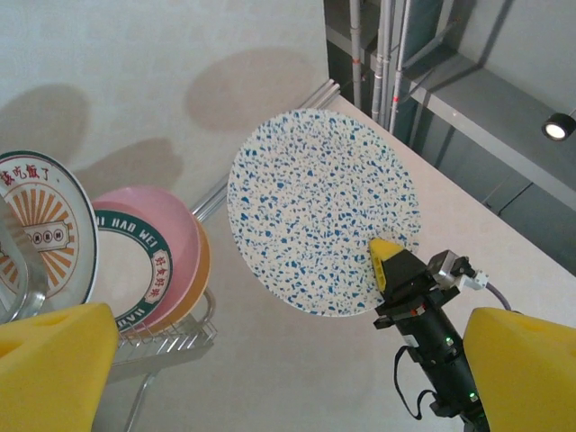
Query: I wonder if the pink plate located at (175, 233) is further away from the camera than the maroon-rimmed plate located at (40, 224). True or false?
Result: True
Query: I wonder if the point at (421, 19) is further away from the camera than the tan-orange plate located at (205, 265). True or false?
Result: True
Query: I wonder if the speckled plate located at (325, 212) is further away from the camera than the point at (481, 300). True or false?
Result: False
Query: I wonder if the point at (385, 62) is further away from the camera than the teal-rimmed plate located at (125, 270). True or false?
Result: True
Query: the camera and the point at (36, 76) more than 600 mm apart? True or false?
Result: False
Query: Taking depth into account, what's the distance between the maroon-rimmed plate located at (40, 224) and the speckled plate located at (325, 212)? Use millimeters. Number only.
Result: 298
